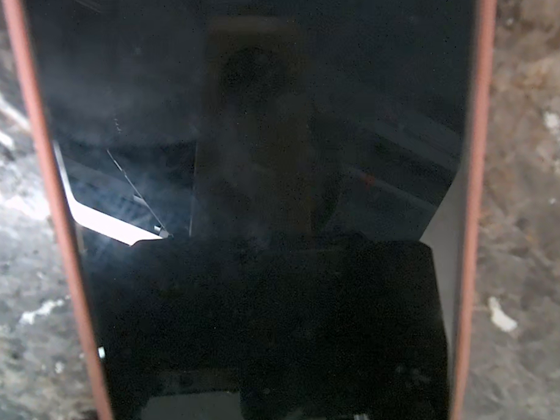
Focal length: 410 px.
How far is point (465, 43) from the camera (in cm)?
7.6
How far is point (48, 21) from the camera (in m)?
0.071
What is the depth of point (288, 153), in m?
0.080
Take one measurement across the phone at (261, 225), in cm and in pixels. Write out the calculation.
Real size ≈ 8.5 cm
Endpoints: (54, 225), (476, 225)
Size in pixels = 476 - 54 = 422 px
